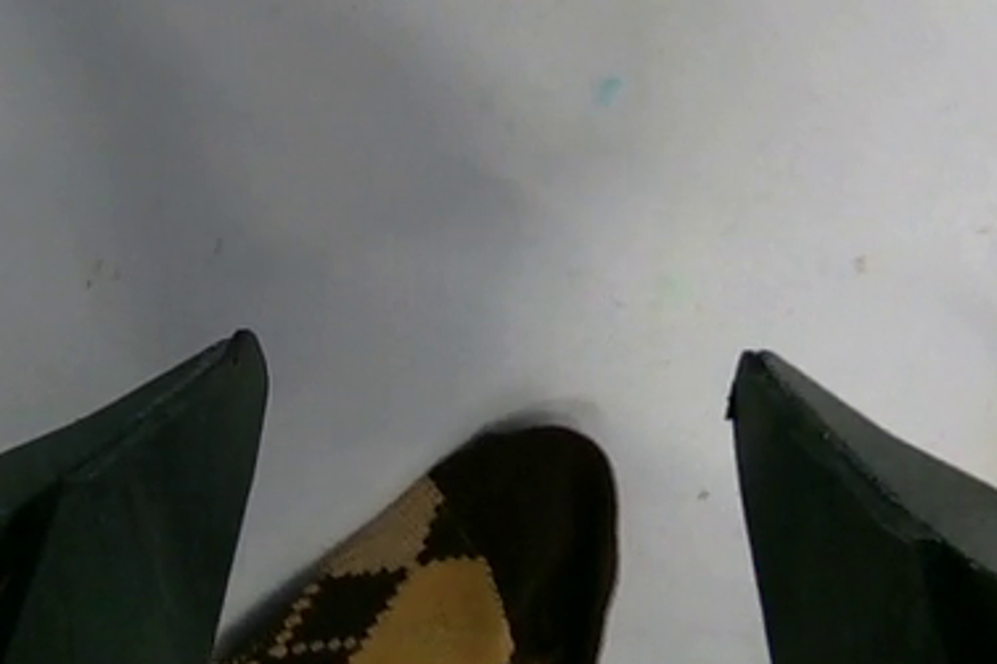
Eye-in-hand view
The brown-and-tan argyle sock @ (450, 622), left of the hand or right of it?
Left.
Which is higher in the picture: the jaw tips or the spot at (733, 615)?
The jaw tips.
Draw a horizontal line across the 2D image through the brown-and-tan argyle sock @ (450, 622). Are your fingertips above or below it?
Above.
